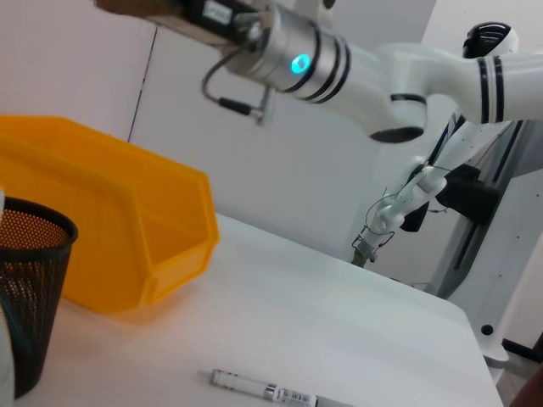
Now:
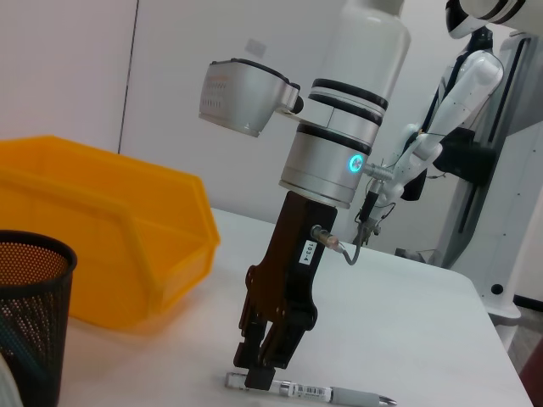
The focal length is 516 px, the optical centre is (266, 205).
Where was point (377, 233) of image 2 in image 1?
[373, 260]
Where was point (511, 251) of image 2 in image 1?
[505, 293]
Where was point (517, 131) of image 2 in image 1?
[523, 173]
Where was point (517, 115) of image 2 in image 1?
[523, 158]
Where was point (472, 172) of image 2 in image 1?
[473, 210]
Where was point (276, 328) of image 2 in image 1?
moved
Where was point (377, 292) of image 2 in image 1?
[370, 311]
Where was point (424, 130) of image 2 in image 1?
[430, 162]
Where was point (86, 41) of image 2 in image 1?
[109, 31]
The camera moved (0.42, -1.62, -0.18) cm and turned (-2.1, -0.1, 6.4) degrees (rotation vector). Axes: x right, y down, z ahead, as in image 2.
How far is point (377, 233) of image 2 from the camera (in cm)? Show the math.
Same point in image 1: (373, 260)
Lens distortion: small
With the camera's turn undone = (373, 260) rotated by (2.1, 0.1, -6.4) degrees = (378, 229)
Disparity in y = 229 - 233 = -4 px, too small to triangulate
Depth ≈ 209.6 cm
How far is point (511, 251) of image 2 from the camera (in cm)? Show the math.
Same point in image 1: (505, 293)
Lens distortion: small
With the camera's turn undone = (505, 293) rotated by (2.1, 0.1, -6.4) degrees = (512, 247)
Disparity in y = 247 - 251 = -4 px, too small to triangulate
Depth ≈ 191.9 cm
